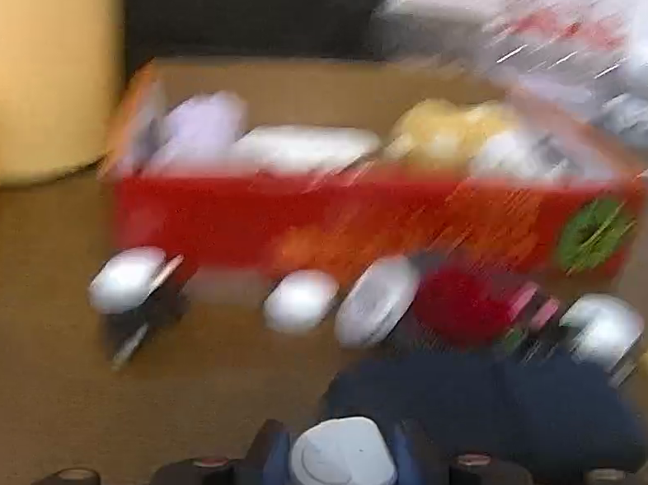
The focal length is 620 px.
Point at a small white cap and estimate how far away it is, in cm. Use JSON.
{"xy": [303, 296], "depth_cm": 31.6}
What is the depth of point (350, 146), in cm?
50.1
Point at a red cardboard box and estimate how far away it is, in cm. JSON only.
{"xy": [271, 222], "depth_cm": 31.7}
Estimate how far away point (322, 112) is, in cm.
51.3
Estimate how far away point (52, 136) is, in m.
0.405
